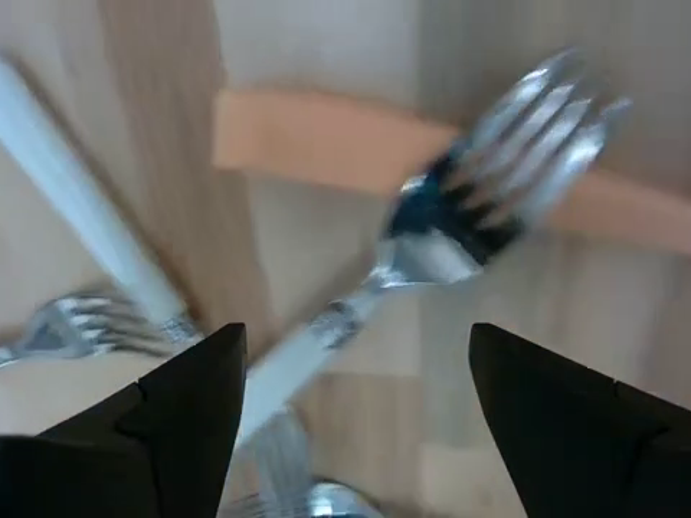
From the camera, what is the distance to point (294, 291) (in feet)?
0.447

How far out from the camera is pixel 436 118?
0.106 m

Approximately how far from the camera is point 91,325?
157 mm

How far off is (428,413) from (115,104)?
0.420 ft

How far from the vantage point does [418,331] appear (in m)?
0.135

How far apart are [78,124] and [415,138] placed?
0.297ft

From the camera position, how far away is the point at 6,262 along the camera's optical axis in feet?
0.495

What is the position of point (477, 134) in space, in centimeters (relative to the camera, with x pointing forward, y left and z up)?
(10.1, -2.8, 2.6)

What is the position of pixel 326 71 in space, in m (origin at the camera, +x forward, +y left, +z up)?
(0.106, 0.005, 0.043)

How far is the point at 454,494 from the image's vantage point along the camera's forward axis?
0.542ft

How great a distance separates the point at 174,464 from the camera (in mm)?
65

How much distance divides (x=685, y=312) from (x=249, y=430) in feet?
0.439

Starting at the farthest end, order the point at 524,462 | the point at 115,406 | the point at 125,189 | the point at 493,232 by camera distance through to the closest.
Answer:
the point at 125,189, the point at 493,232, the point at 524,462, the point at 115,406

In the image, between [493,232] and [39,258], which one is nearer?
[493,232]

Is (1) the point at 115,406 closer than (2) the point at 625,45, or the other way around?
(1) the point at 115,406

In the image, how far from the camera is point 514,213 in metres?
0.104

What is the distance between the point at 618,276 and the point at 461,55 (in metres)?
0.066

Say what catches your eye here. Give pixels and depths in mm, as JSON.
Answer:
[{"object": "white-handled fork", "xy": [426, 252], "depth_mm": 110}, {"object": "orange handle", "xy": [326, 144], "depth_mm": 109}]
